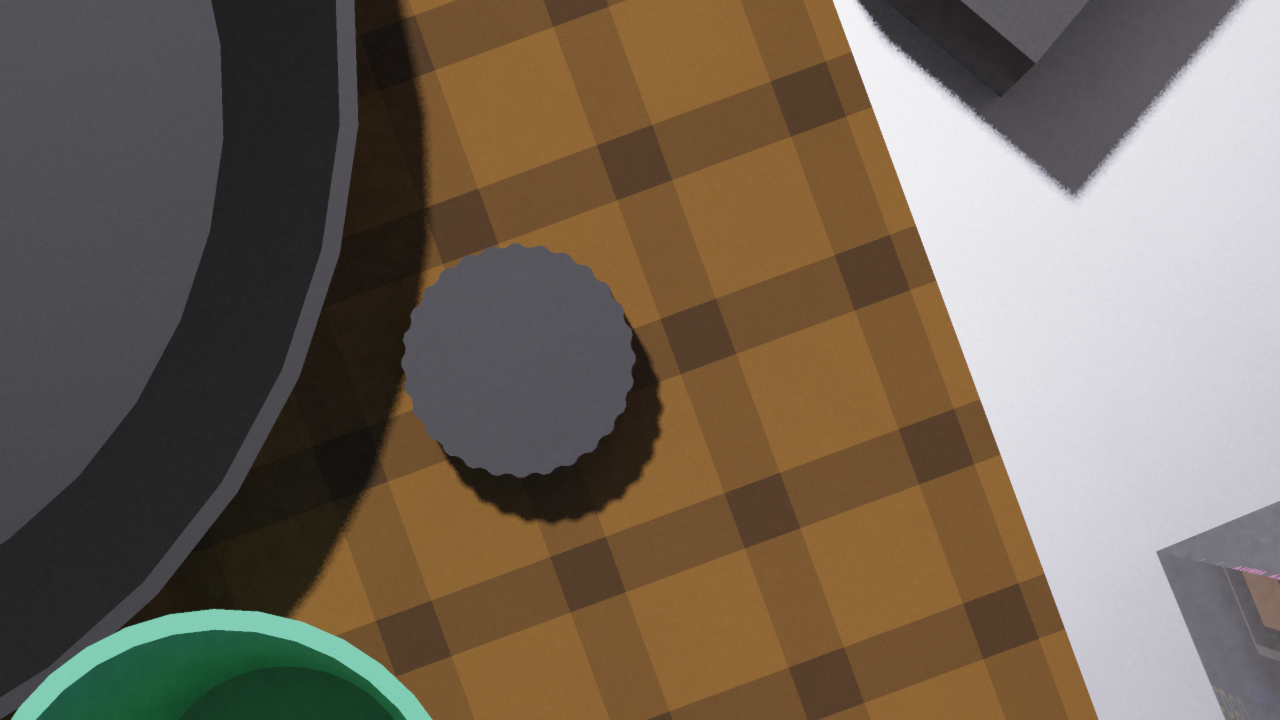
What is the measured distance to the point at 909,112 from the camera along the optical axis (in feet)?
1.92

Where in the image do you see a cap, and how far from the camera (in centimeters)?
[518, 360], 56.1 centimeters

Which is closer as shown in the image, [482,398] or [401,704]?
[401,704]

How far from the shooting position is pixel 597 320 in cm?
56.1

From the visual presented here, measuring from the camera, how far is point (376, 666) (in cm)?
49.1

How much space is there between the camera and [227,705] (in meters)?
0.58

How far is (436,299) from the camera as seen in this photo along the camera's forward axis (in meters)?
0.56

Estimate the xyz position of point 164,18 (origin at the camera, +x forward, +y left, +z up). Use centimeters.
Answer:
(58.1, 8.2, 5.9)

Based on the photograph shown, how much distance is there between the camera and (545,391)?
56.1cm

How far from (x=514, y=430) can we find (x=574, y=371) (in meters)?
0.01

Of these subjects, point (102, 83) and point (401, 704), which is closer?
point (401, 704)

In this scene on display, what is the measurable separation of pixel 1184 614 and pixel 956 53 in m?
0.10

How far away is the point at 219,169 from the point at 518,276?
5.9 cm

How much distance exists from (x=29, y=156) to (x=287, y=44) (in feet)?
0.18

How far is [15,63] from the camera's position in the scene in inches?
22.87

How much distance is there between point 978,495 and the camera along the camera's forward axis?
22.94 inches

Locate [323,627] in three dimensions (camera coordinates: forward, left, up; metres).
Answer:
(0.583, 0.055, -0.046)

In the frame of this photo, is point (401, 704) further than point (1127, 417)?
No
